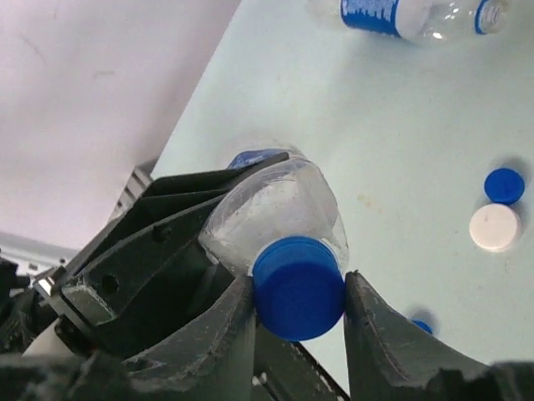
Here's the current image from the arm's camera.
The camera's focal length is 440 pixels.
Q1. Coming at the bottle located at (425, 15) from the same side as the blue cap located at (300, 288): is that the right or left in the camera image? Answer in JSON.
A1. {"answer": "left"}

Q2. If the blue cap located at (300, 288) were put where the white cap located at (496, 224) is and the white cap located at (496, 224) where the blue cap located at (300, 288) is, would the white cap located at (496, 224) be moving away from the camera? Answer in JSON.
A2. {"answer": "no"}

Q3. To push the bottle located at (425, 15) aside, should the gripper travel along the left or right part of the frame? Answer in JSON.
A3. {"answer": "right"}

Q4. If the photo were read like a map with north at the top, which of the white cap located at (496, 224) or the blue cap located at (300, 288) would be further south? Answer in JSON.
A4. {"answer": "the blue cap"}

Q5. If the camera moved only as far as the blue cap located at (300, 288) is away, would it still fall short of the white cap located at (496, 224)? Answer in JSON.
A5. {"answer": "yes"}

Q6. Suppose a caption reads 'the blue cap located at (300, 288) appears on the right side of the white cap located at (496, 224)'. Is the caption in error? Answer in JSON.
A6. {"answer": "yes"}

